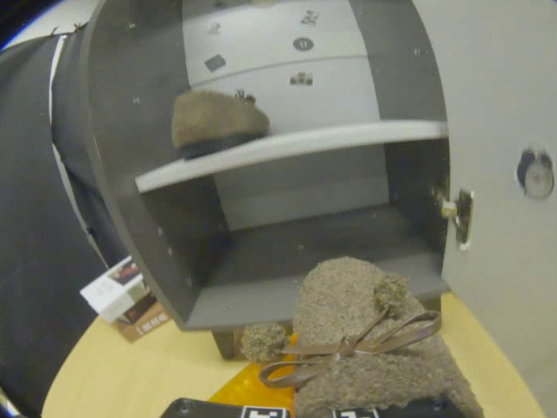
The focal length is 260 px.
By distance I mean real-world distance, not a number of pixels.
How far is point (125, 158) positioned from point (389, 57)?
0.384 m

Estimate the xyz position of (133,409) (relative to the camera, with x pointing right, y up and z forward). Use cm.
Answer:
(-24.8, -34.2, 24.4)

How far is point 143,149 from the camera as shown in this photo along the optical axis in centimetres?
28.3

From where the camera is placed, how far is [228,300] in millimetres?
317

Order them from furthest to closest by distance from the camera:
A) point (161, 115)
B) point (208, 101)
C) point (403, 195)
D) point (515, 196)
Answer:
point (403, 195) → point (161, 115) → point (208, 101) → point (515, 196)

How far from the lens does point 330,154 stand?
486 mm

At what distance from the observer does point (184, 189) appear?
37.9 cm

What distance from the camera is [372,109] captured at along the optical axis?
44.1 cm

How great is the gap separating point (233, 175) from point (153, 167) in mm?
218

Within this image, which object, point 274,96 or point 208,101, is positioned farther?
point 274,96

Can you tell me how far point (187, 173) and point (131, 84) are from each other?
0.579 ft

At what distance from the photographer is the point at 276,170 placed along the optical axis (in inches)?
19.74

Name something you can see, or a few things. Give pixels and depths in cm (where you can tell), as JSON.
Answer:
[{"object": "fuzzy brown shoe", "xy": [366, 344]}, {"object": "hinge", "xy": [462, 217], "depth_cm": 20.4}, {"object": "cabinet door", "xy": [556, 183]}, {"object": "light wooden floor", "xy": [121, 392], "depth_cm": 28.0}, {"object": "pale shelf", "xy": [299, 146], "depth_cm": 22.5}, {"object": "shoe cabinet", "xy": [266, 183], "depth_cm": 51.1}]

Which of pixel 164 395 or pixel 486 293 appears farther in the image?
pixel 164 395

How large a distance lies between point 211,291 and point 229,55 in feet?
1.546

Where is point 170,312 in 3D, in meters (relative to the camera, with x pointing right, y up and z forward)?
(-0.134, -0.137, 0.275)

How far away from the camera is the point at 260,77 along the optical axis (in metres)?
0.429

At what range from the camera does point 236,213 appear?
20.94 inches
